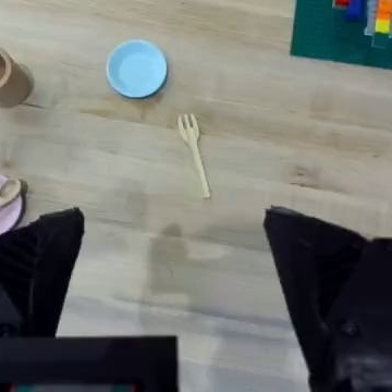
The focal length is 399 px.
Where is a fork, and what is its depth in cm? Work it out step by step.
Location: (194, 154)
Edge pixels: (185, 114), (205, 196)
Apparent size = sqrt((205 - 185)**2 + (196 - 114)**2) = 84 px
Real size ~ 11.1 cm
Depth = focal length * real size / apparent size = 399 * 11.1 / 84 = 52.7 cm
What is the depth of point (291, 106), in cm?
52.6
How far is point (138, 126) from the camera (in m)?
0.52
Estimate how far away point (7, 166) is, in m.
0.51
